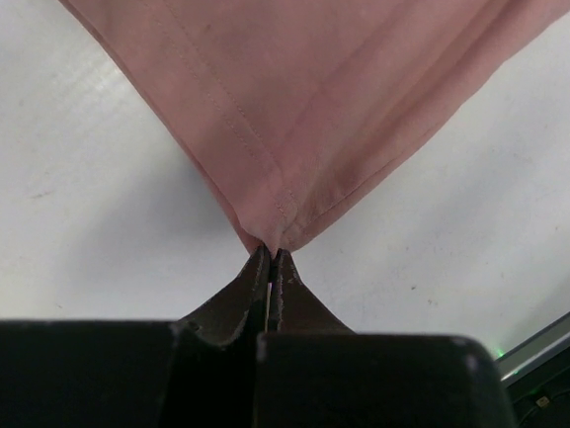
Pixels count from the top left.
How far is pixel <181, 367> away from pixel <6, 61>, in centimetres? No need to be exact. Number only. 15
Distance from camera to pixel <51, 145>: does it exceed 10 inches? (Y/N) N
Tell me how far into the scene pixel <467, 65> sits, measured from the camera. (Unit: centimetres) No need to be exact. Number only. 15
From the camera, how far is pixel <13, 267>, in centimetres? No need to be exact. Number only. 17
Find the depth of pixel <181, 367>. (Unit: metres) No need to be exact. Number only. 0.04
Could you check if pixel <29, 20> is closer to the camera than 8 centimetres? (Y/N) N
